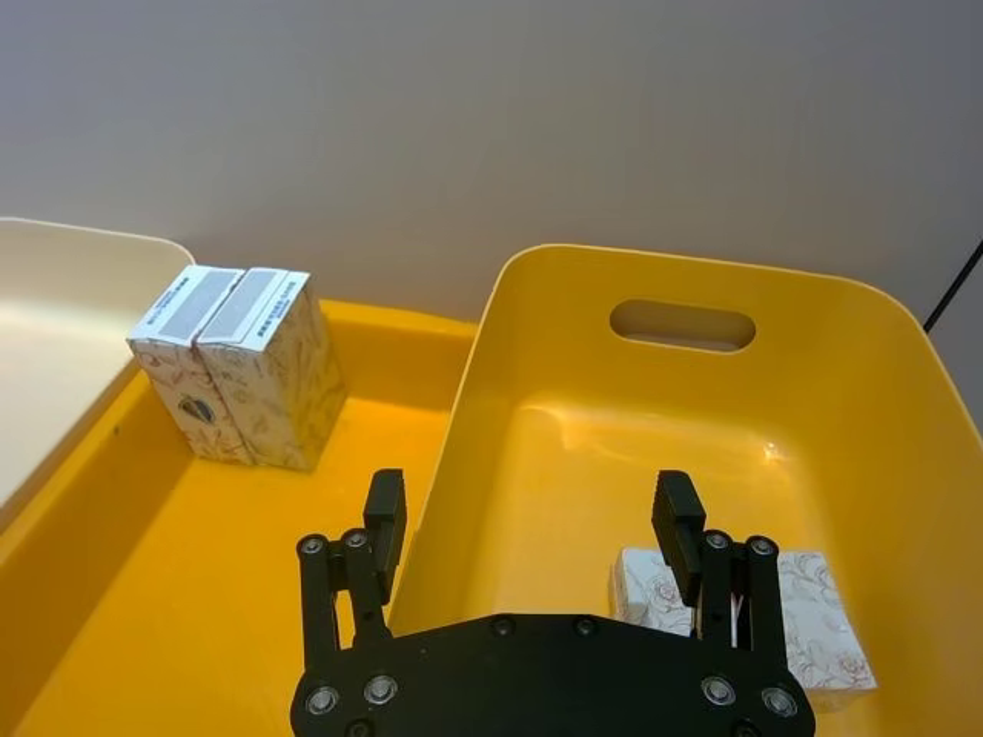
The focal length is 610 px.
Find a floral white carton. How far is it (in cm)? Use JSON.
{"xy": [268, 352], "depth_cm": 28.1}
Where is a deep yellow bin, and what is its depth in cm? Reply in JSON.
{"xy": [824, 436], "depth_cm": 34.2}
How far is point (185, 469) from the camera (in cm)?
34.6
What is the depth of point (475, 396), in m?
0.273
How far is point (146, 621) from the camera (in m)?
0.290
